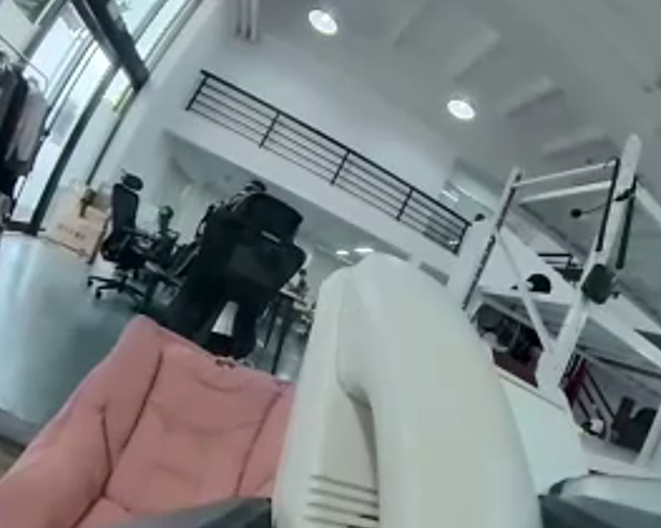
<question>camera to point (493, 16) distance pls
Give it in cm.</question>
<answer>Depth: 154.3 cm.</answer>
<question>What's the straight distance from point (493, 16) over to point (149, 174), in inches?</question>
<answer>Somewhere around 257.5 in.</answer>
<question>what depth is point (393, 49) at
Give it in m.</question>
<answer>Close to 6.411 m.</answer>
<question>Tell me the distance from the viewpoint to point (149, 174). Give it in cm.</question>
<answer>It's about 670.2 cm away.</answer>
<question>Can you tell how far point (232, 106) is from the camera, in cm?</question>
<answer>About 695.3 cm.</answer>
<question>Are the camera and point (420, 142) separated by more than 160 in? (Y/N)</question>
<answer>Y</answer>
